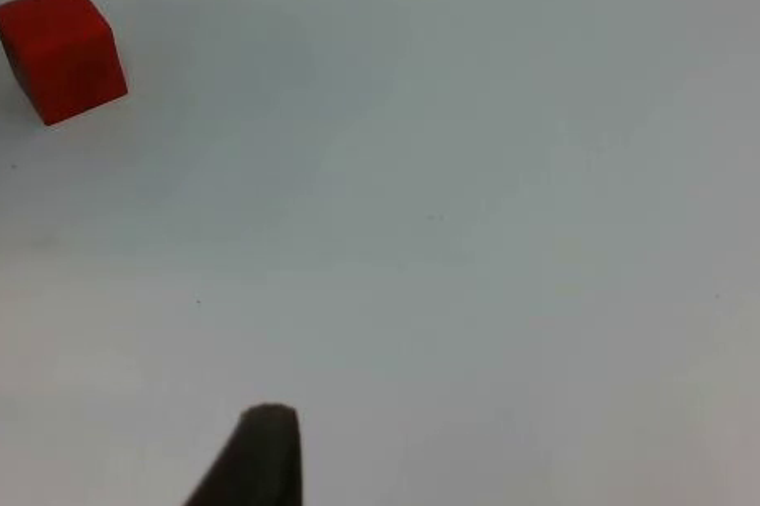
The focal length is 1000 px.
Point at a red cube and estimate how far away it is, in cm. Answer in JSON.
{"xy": [61, 51], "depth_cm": 51.5}
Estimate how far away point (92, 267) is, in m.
0.485
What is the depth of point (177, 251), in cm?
49.0
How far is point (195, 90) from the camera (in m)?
0.562
